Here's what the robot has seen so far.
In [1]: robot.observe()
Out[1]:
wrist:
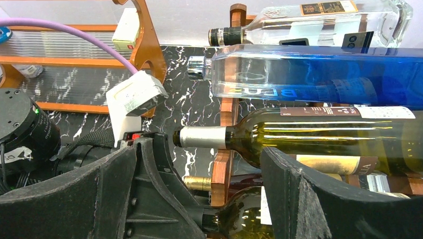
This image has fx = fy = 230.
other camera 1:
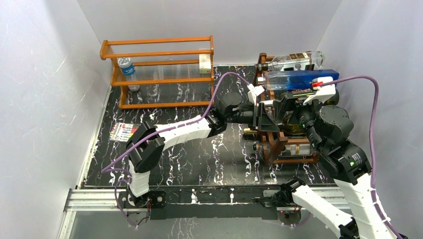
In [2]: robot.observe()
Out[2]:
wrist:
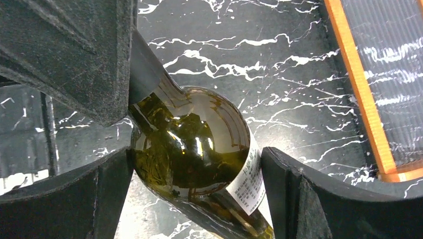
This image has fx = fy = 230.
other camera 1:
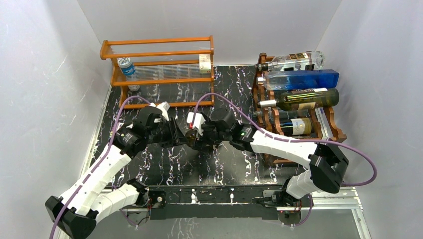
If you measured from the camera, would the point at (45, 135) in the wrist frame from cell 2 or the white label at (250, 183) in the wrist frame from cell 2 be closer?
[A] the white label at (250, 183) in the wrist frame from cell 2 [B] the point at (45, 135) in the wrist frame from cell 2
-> A
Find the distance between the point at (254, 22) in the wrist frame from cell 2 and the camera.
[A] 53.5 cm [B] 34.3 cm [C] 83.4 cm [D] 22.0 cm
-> B
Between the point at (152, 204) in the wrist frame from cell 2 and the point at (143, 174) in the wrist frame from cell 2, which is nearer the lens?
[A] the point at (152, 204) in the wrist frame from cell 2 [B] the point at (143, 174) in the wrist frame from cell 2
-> B
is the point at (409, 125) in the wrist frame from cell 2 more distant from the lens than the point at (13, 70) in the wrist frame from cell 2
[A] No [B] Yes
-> B
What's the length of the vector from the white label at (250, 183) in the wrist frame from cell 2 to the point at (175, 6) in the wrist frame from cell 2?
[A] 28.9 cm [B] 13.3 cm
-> A
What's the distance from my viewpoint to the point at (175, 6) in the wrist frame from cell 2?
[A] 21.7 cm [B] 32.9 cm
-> B
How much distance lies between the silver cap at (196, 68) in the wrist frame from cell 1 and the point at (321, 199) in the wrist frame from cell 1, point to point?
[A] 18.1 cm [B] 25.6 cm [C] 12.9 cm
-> B
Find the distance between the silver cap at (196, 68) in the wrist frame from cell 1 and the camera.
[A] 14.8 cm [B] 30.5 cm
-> B
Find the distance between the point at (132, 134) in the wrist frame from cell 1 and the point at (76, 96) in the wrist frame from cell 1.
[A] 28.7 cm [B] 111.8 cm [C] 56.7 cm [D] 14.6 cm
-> C
